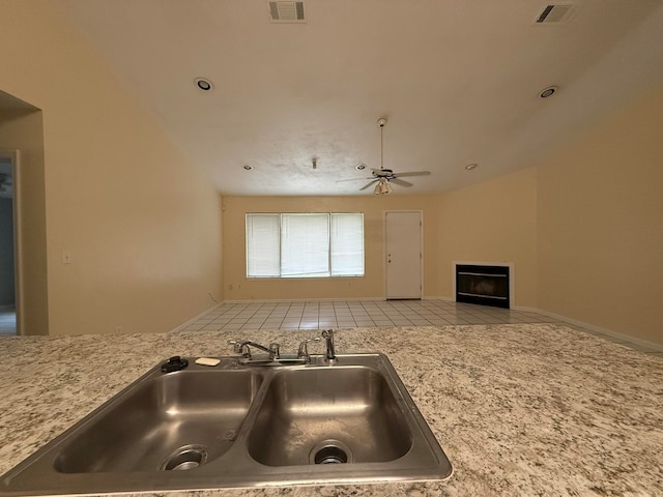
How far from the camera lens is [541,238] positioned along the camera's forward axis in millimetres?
4348

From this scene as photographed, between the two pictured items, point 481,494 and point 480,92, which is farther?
point 480,92

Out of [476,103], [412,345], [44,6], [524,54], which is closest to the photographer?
[412,345]

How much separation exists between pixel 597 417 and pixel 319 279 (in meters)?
5.34

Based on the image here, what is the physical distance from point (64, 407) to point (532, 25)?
370cm

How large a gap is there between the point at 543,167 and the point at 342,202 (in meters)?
3.73

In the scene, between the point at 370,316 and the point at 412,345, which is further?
the point at 370,316

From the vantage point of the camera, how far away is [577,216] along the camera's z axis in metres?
3.71

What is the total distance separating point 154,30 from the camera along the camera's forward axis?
2.16m

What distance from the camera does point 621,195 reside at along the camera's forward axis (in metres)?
3.14

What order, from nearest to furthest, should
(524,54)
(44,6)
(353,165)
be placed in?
1. (44,6)
2. (524,54)
3. (353,165)

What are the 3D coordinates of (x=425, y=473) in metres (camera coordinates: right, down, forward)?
(0.16, 0.39, 0.44)

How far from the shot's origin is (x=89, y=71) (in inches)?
89.9

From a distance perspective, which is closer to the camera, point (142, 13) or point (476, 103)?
point (142, 13)

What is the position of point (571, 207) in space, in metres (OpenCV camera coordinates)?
(3.66, -0.62, 3.81)

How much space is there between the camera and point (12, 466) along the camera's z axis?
47 cm

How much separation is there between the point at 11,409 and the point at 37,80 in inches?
101

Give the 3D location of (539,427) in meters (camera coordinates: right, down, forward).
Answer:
(0.46, 0.40, 0.55)

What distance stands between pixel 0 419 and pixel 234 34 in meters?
2.79

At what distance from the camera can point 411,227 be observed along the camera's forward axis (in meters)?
5.89

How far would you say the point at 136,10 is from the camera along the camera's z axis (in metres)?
2.03

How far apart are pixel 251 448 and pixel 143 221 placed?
3138 millimetres

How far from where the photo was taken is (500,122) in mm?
3281
